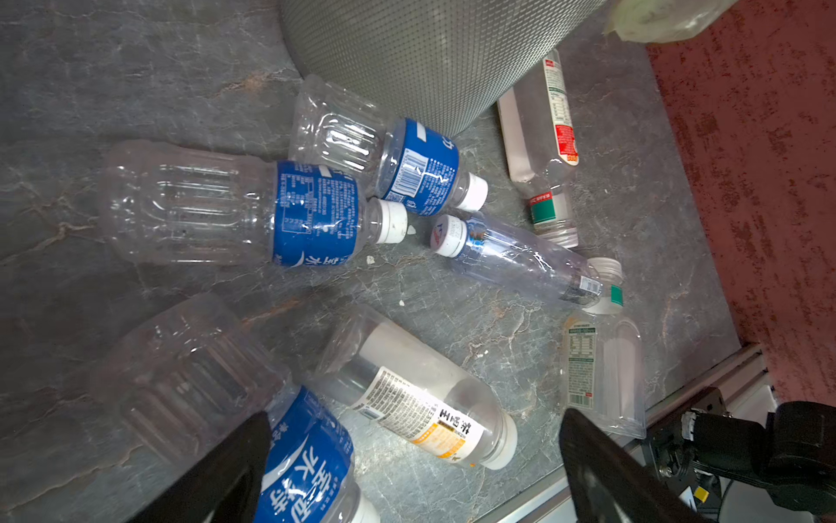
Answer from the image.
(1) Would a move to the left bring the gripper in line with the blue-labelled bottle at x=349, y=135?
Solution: yes
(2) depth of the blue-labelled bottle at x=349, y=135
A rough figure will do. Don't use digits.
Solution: nineteen centimetres
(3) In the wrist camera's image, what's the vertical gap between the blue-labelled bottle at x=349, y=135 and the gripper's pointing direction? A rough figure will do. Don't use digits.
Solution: seven centimetres up
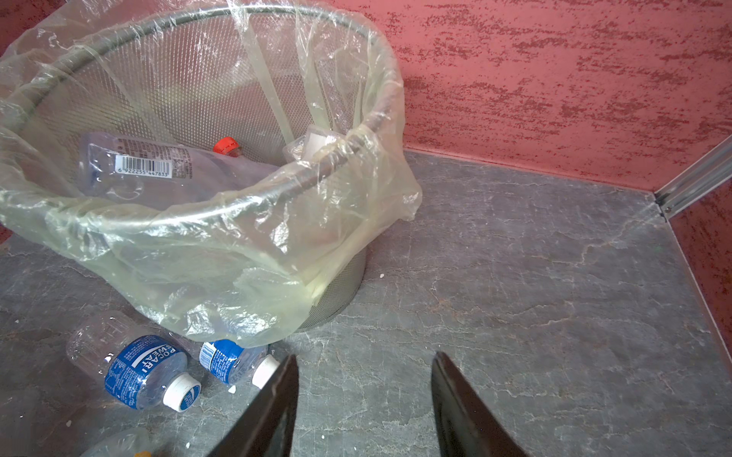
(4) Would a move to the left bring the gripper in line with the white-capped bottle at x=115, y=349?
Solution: yes
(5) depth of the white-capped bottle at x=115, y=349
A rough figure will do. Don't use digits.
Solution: twenty-nine centimetres
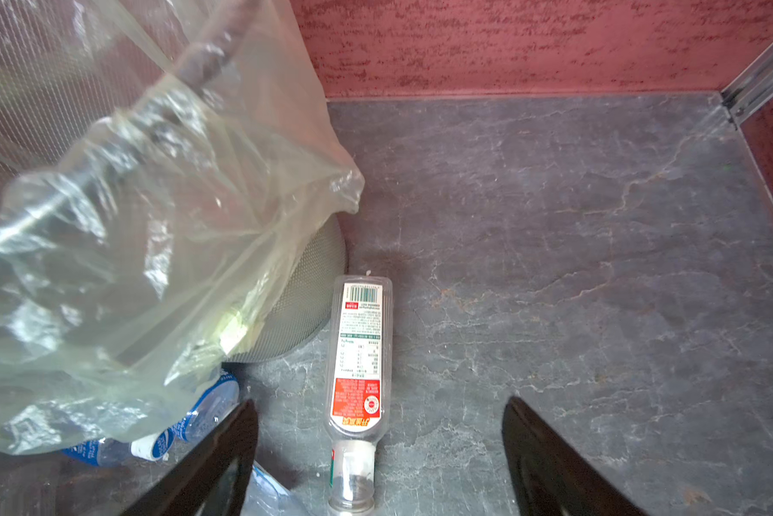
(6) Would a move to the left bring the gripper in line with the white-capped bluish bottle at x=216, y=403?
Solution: yes
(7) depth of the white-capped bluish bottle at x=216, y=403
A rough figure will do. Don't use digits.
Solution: twenty-eight centimetres
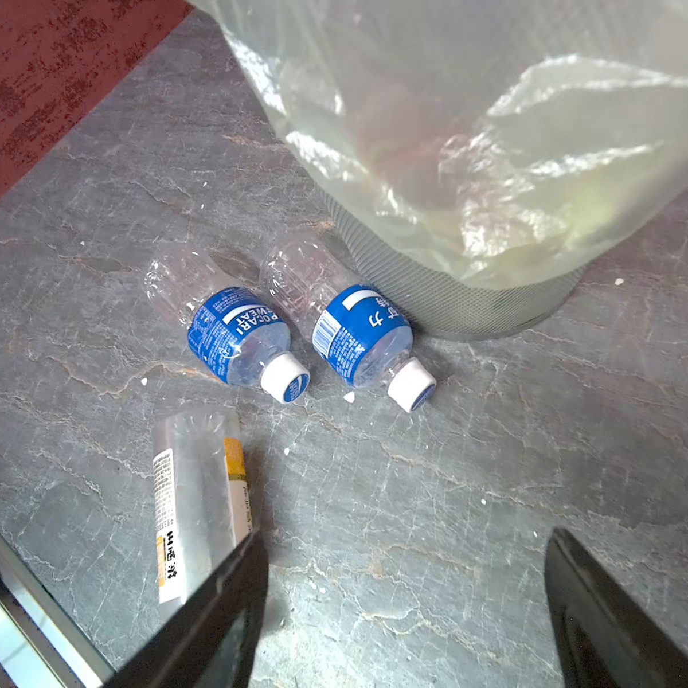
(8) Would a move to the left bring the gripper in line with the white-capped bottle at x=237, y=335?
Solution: yes
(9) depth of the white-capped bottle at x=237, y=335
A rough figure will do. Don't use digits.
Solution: twenty-eight centimetres
